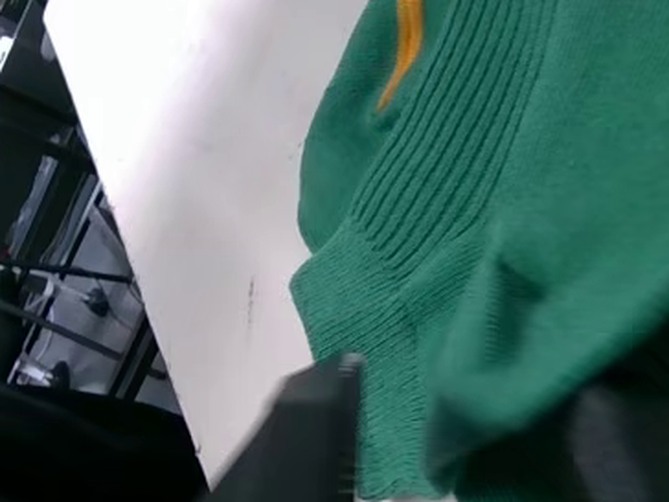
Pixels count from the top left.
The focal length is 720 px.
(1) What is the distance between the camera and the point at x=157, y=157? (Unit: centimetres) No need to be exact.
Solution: The camera is 30 cm from the point at x=157, y=157.
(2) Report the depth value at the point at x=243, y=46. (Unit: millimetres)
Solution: Close to 272 mm.
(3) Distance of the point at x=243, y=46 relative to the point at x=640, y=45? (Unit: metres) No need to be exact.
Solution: About 0.19 m.
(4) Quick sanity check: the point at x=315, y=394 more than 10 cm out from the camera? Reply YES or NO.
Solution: NO.
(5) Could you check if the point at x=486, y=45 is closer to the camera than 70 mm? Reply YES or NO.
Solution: NO.
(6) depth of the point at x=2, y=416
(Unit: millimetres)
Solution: The camera is 776 mm from the point at x=2, y=416.
